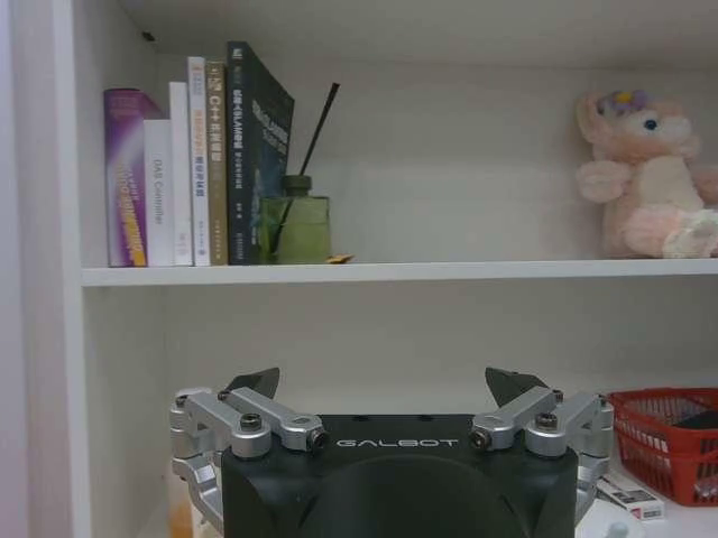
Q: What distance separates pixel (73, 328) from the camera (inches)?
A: About 17.4 in.
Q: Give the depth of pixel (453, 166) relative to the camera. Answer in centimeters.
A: About 72.2 cm.
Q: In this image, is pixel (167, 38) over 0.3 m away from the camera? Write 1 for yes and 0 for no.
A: 1
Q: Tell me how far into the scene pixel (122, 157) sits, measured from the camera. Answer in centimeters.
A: About 50.0 cm.
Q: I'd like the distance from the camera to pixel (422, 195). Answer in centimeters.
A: About 71.9 cm.
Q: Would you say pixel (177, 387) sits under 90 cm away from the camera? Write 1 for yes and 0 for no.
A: 1
